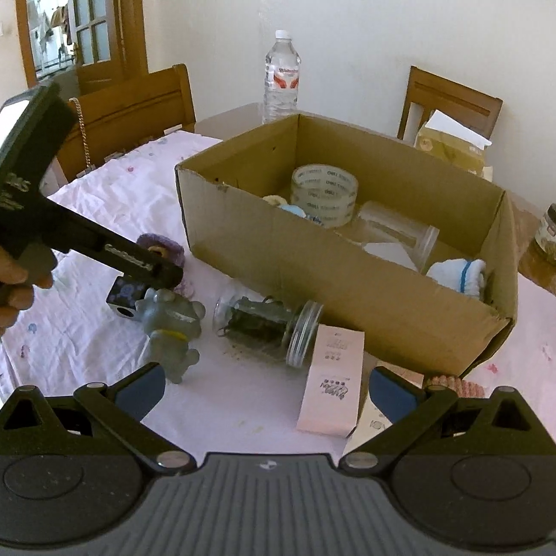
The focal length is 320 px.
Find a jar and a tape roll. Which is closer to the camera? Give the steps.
Jar: at (282, 332), depth ≈ 23.1 cm
Tape roll: at (320, 196), depth ≈ 33.9 cm
Comparison: 23.1 < 33.9
Closer: jar
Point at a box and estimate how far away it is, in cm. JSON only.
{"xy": [418, 325], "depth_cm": 20.2}
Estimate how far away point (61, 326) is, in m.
0.268
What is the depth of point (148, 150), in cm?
52.1
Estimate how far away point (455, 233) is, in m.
0.344
